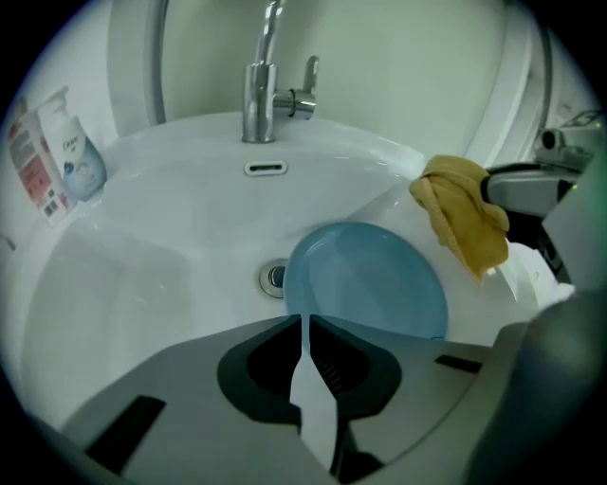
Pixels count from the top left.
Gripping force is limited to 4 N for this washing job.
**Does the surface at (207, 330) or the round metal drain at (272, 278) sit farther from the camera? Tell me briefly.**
I'd go with the round metal drain at (272, 278).

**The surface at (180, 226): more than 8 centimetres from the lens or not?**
yes

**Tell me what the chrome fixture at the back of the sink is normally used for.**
It is a faucet, used to turn water on and off and direct it into the sink.

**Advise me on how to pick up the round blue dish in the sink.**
Grip it firmly by the rim and lift it slowly, as it may be wet and slippery.

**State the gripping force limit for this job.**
4 N

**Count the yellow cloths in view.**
One

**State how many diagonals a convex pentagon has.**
A convex pentagon has five diagonals.

